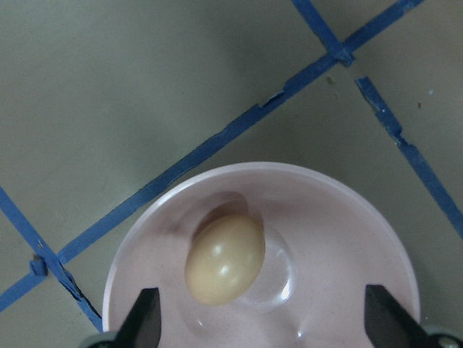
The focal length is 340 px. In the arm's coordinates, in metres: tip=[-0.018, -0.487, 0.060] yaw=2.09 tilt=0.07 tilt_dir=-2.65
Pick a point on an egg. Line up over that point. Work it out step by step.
Egg: pixel (226, 257)
Where the gripper would land: (255, 274)
Error right in the picture ≈ -0.016 m
Error up in the picture ≈ 0.010 m
Picture right, in the arm's axes = (cos(yaw), sin(yaw)) = (cos(2.09), sin(2.09)) = (-0.496, 0.868)
Picture up, in the arm's axes = (-sin(yaw), cos(yaw)) = (-0.868, -0.496)
Move = error right * picture right + error up * picture up = -0.016 * (-0.496, 0.868) + 0.010 * (-0.868, -0.496) = (-0.001, -0.019) m
Target = tip + move = (-0.018, -0.487) + (-0.001, -0.019) = (-0.019, -0.506) m
Length of the move = sqrt((-0.001)^2 + (-0.019)^2) = 0.019 m
Lined up before moving (within 0.02 m)? 0.019 < 0.02, so yes
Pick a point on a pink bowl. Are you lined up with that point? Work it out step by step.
Pink bowl: pixel (331, 246)
Where the gripper would land: (255, 274)
Error right in the picture ≈ 0.047 m
Error up in the picture ≈ 0.011 m
Picture right, in the arm's axes = (cos(yaw), sin(yaw)) = (cos(2.09), sin(2.09)) = (-0.496, 0.868)
Picture up, in the arm's axes = (-sin(yaw), cos(yaw)) = (-0.868, -0.496)
Move = error right * picture right + error up * picture up = 0.047 * (-0.496, 0.868) + 0.011 * (-0.868, -0.496) = (-0.033, 0.035) m
Target = tip + move = (-0.018, -0.487) + (-0.033, 0.035) = (-0.051, -0.452) m
Length of the move = sqrt((-0.033)^2 + 0.035^2) = 0.048 m
Lined up (within 0.02 m)? 0.048 >= 0.02, so no
